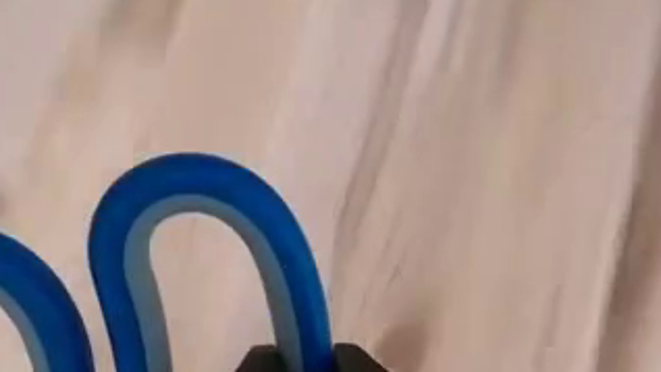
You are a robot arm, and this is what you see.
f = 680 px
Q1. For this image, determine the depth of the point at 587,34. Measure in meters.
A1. Roughly 0.282 meters from the viewpoint.

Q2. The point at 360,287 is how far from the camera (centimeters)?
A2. It's about 24.3 centimeters away.

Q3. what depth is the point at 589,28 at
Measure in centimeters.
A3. Depth: 28.3 centimeters.

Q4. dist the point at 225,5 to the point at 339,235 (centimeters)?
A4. It comes to 10.6 centimeters.

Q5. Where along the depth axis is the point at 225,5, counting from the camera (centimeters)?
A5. About 27.8 centimeters from the camera.

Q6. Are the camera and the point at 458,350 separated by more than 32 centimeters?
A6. No.

